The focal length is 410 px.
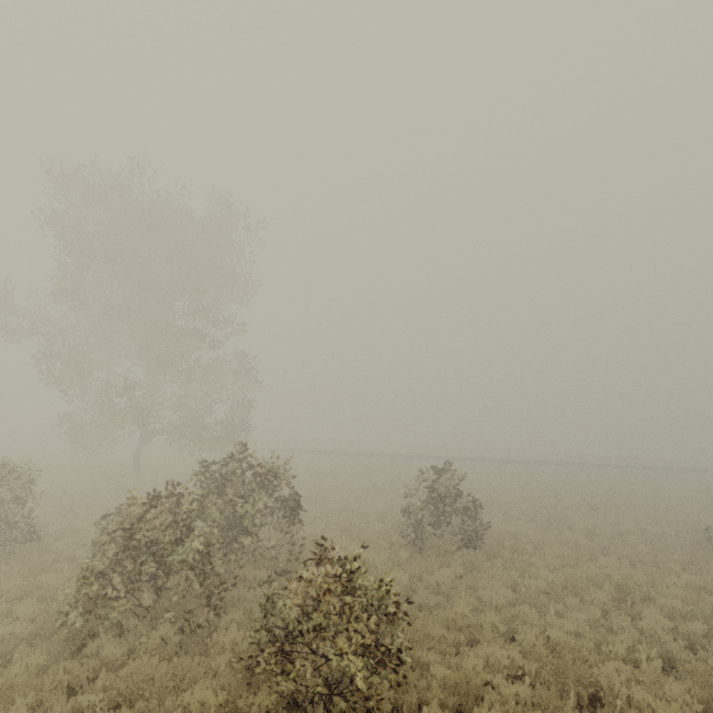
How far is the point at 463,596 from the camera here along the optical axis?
993cm

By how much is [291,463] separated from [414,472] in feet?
32.1

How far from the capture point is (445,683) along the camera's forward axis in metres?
6.71

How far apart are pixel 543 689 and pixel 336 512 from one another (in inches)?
501

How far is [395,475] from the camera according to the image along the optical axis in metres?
27.8

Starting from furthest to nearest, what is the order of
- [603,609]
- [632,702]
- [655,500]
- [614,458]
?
[614,458]
[655,500]
[603,609]
[632,702]

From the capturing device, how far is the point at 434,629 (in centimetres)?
814

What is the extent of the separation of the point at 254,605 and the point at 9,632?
500 cm

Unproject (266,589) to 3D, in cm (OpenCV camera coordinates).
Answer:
(-225, 585, 1005)

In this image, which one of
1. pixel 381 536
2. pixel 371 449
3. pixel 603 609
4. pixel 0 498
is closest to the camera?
pixel 603 609

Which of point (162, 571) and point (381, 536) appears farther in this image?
point (381, 536)

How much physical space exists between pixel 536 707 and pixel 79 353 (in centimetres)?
2598

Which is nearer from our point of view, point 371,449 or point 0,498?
point 0,498

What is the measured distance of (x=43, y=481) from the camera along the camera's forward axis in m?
21.5

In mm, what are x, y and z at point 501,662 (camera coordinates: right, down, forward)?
(2665, 5640, 7278)

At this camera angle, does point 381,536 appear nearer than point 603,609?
No

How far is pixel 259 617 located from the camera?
865cm

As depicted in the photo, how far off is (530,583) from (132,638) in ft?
32.1

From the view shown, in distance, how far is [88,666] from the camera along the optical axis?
7.12 m

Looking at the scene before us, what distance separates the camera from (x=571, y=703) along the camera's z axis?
639cm
